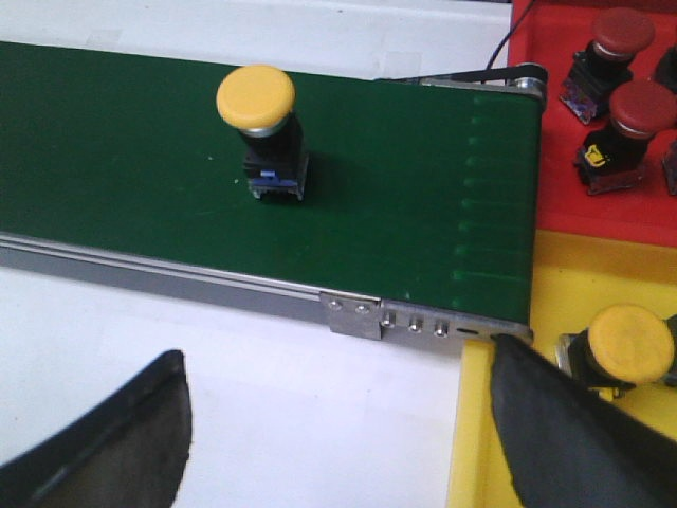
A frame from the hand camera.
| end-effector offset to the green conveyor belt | left by 0.142 metres, up by 0.003 metres, forward by 0.233 metres |
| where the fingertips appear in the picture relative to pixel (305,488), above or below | above |
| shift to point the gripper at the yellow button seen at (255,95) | left by 0.042 metres, up by 0.049 metres |
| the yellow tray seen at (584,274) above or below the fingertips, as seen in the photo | above |
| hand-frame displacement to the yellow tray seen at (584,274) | right by 0.159 metres, down by 0.070 metres, forward by 0.219 metres |
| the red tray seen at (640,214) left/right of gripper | right |
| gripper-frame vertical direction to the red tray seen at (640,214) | down |
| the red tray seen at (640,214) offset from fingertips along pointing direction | 0.246 metres |
